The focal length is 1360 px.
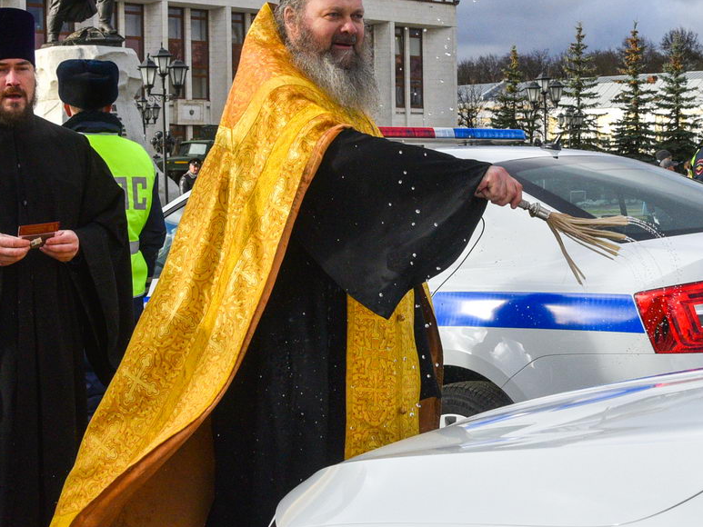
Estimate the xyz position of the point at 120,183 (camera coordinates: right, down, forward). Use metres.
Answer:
(-0.86, -0.30, 5.23)

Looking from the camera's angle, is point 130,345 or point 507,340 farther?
point 507,340

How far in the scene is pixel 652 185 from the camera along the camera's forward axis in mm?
5250

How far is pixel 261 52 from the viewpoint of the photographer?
3781mm

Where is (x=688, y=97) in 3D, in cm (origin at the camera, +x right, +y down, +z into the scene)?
(1667, -821, 6614)

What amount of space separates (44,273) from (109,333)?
0.97ft

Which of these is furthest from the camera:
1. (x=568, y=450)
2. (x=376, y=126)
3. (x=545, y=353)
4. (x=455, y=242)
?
(x=545, y=353)

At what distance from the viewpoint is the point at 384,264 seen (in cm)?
330

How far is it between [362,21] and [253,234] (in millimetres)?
830

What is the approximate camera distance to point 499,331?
4789mm

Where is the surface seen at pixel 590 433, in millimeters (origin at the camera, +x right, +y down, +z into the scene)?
(371, 265, 2100)

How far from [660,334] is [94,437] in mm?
1831

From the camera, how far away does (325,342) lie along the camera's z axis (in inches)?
141

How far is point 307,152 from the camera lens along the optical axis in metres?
3.43

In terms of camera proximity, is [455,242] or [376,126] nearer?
[455,242]

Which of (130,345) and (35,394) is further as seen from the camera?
(35,394)

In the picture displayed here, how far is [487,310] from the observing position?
15.9 ft

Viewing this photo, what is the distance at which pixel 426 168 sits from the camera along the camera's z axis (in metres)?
3.33

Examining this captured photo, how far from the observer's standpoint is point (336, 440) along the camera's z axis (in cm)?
359

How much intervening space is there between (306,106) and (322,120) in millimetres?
83

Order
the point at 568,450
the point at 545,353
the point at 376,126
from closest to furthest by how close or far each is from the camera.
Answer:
1. the point at 568,450
2. the point at 376,126
3. the point at 545,353

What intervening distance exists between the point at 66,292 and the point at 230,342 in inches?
46.3

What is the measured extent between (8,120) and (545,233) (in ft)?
6.14
